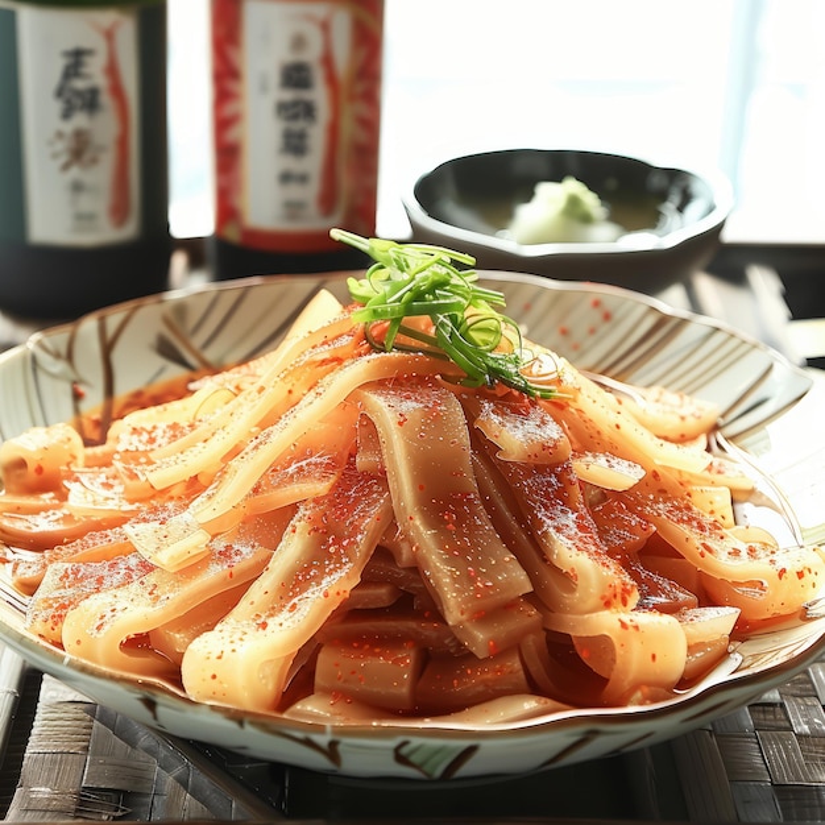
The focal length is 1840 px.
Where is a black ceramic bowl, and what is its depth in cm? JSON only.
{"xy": [622, 189], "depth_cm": 68.6}
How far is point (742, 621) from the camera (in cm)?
41.3
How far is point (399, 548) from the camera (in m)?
0.395
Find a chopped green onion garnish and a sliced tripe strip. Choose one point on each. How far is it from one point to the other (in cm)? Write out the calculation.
Chopped green onion garnish: at (443, 306), depth ≈ 42.4 cm
Sliced tripe strip: at (268, 452), depth ≈ 40.9 cm
Offset across the image ≈ 5.2 cm
Depth offset = 42.4 - 40.9 = 1.5 cm
Total distance = sqrt(offset across the image^2 + depth offset^2) = sqrt(5.2^2 + 1.5^2) = 5.4 cm
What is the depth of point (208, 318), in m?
0.536
